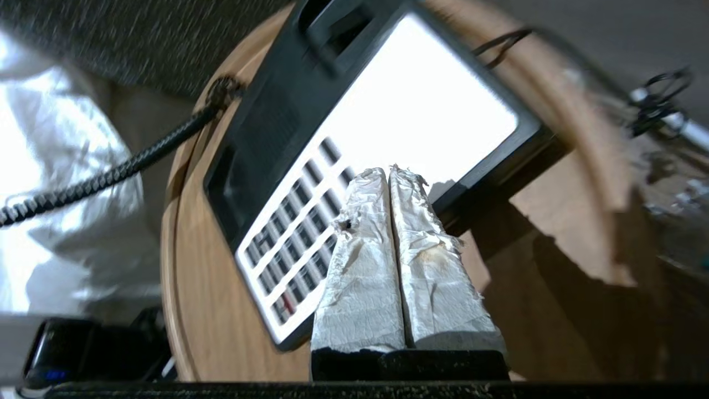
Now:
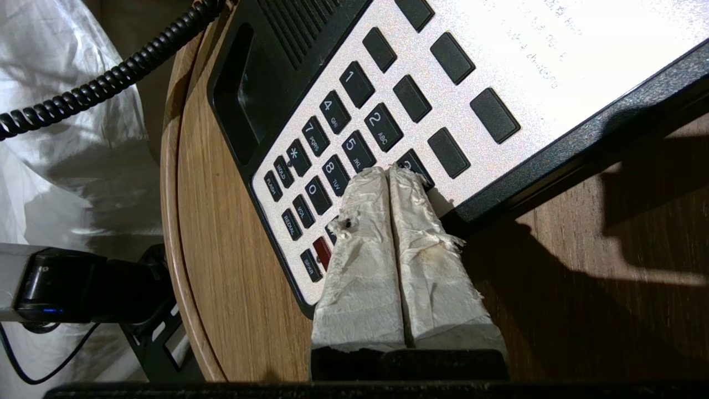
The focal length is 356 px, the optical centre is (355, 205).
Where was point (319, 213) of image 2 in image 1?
[284, 272]
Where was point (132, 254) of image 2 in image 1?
[125, 318]
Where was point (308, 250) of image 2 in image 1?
[275, 303]
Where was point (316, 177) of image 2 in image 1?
[280, 250]
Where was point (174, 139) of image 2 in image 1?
[173, 217]
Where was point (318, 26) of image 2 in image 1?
[278, 152]
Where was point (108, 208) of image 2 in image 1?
[106, 276]
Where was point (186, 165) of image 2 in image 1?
[182, 238]
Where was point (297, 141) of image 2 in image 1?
[268, 223]
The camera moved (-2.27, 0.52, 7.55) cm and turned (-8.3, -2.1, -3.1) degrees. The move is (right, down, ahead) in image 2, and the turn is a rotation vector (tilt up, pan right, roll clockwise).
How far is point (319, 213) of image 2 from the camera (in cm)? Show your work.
Same point in image 1: (284, 272)
Lens distortion: small
Corrected for the turn = (284, 272) rotated by (8.3, 2.1, 3.1) degrees = (296, 216)
Shift in x = 296 - 319 = -23 px
Pixels from centre = 296 - 355 = -59 px
Depth = (focal length · move right - pixels from centre · move ahead) / shift = (356 · (-2.27) - (-59) · 7.55) / (-23) = (-808.12 - (-445.45)) / (-23) = -362.67 / (-23) = 15.8 cm
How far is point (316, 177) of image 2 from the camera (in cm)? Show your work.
Same point in image 1: (280, 250)
Lens distortion: small
Corrected for the turn = (280, 250) rotated by (8.3, 2.1, 3.1) degrees = (293, 194)
Shift in x = 293 - 316 = -23 px
Pixels from centre = 293 - 355 = -62 px
Depth = (focal length · move right - pixels from centre · move ahead) / shift = (356 · (-2.27) - (-62) · 7.55) / (-23) = (-808.12 - (-468.1)) / (-23) = -340.02 / (-23) = 14.8 cm
